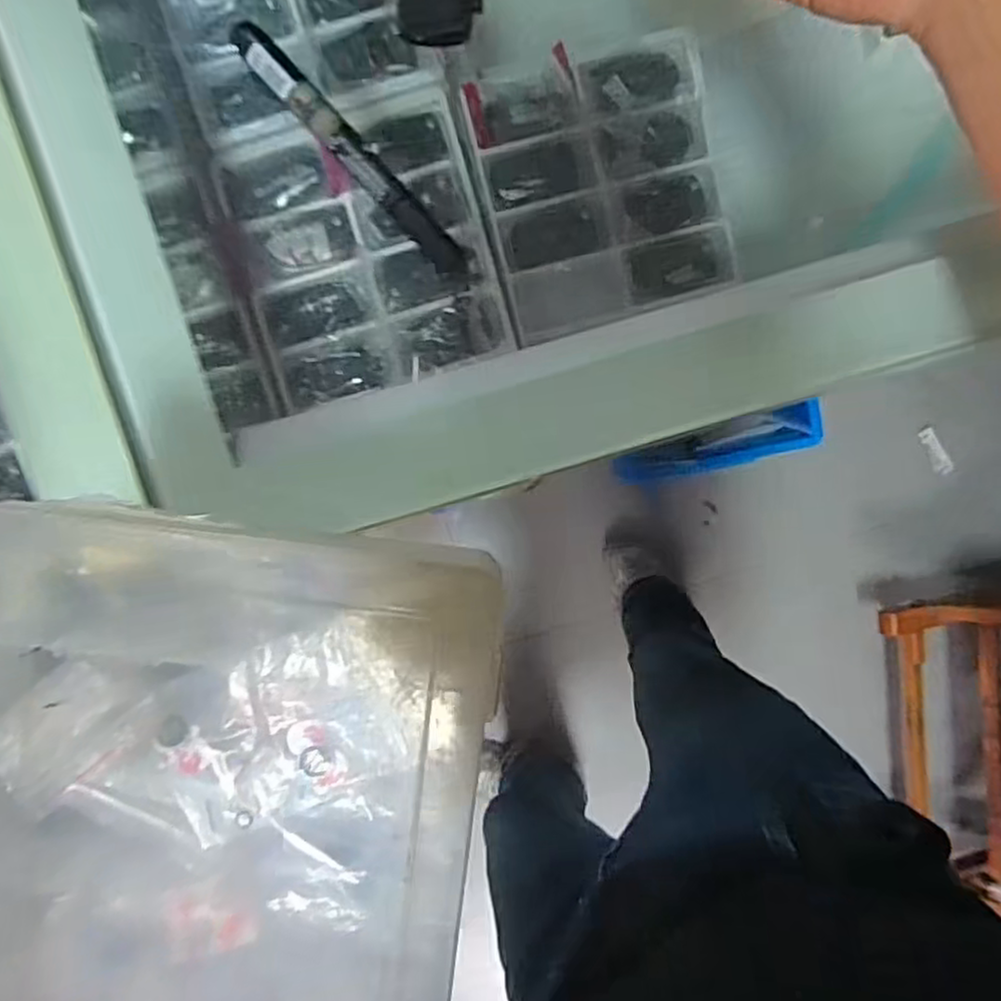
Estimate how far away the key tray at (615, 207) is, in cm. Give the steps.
Edge pixels: (560, 41), (619, 317)
Actual size parallel to the image plane ≈ 21.2 cm
Size in pixels = √((619 - 560)² + (317 - 41)²) = 282 px
Focal length ≈ 700 px
Distance = focal length · actual size / size in pixels = 700 · 21.2 / 282 = 52.6 cm
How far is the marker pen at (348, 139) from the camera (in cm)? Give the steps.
Edge pixels: (233, 25), (468, 280)
Actual size parallel to the image plane ≈ 16.2 cm
Size in pixels = √((468 - 233)² + (280 - 25)²) = 347 px
Distance = focal length · actual size / size in pixels = 700 · 16.2 / 347 = 32.7 cm
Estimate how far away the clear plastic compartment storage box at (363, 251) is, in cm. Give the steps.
Edge pixels: (270, 101), (351, 396)
Actual size parallel to the image plane ≈ 21.7 cm
Size in pixels = √((351 - 270)² + (396 - 101)²) = 306 px
Distance = focal length · actual size / size in pixels = 700 · 21.7 / 306 = 49.6 cm
